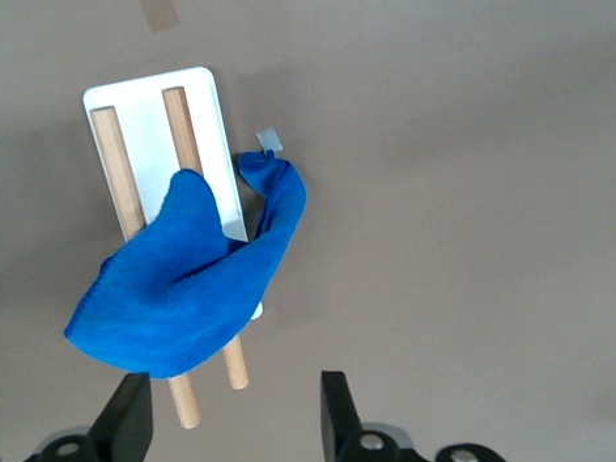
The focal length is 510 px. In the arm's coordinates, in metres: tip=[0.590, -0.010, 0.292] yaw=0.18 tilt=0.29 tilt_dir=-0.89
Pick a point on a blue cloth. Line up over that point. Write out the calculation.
Blue cloth: at (183, 287)
Going straight down, the gripper lands at: (211, 202)
Error right in the image ≈ -0.022 m
Error up in the image ≈ -0.042 m
Image right, in the arm's axes = (cos(yaw), sin(yaw)) = (cos(0.18), sin(0.18)) = (0.984, 0.179)
Image up, in the arm's axes = (-sin(yaw), cos(yaw)) = (-0.179, 0.984)
Move = error right * image right + error up * image up = -0.022 * (0.984, 0.179) + (-0.042) * (-0.179, 0.984) = (-0.014, -0.045) m
Target = tip + move = (0.590, -0.010) + (-0.014, -0.045) = (0.576, -0.055) m
Distance to move = sqrt((-0.014)^2 + (-0.045)^2) = 0.047 m
Already lined up (within 0.02 m)? 0.047 >= 0.02, so no
